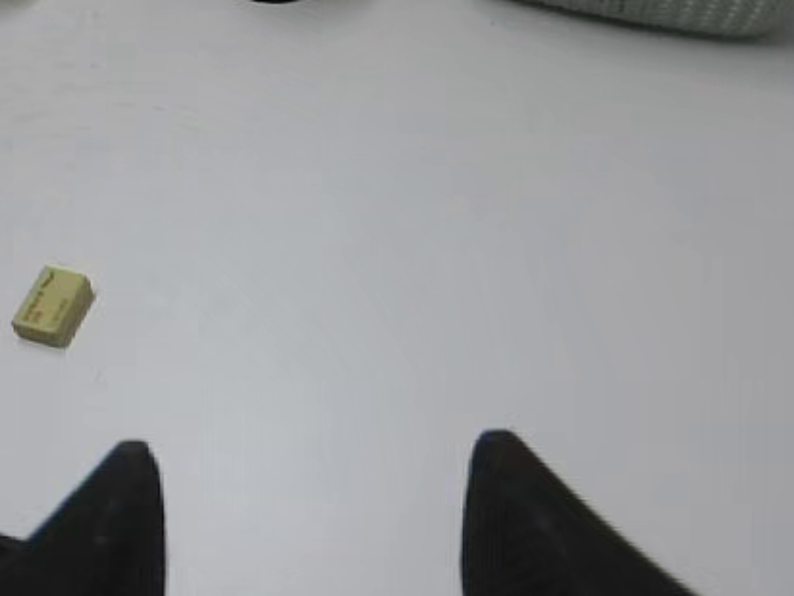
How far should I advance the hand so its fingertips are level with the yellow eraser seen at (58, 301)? About 0.263 m along the axis.
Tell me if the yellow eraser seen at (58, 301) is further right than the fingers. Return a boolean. false
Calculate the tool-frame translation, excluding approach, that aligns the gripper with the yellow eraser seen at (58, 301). The gripper should go 0.102 m left and 0.084 m down.
